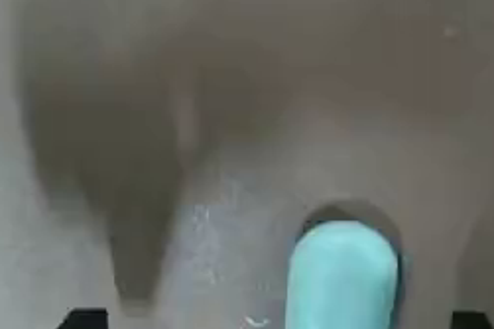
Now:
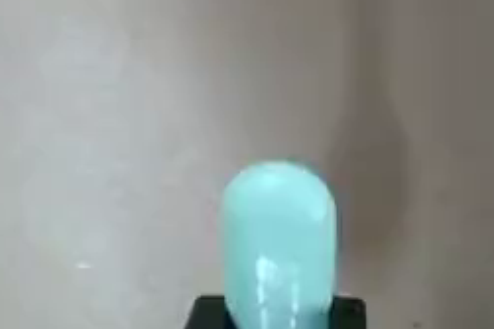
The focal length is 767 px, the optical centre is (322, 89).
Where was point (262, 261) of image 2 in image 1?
moved
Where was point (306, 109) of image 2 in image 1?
out of view
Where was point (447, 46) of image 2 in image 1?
out of view
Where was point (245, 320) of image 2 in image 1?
moved
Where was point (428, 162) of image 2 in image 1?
out of view
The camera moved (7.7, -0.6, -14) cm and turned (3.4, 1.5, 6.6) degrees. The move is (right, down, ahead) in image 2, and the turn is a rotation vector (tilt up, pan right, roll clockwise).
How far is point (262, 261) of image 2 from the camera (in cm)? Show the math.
In image 1: it moved, so can't triangulate
Depth by eye ≈ 13.5 cm
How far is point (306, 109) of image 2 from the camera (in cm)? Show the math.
In image 1: out of view, so can't triangulate
Depth by eye ≈ 28.5 cm
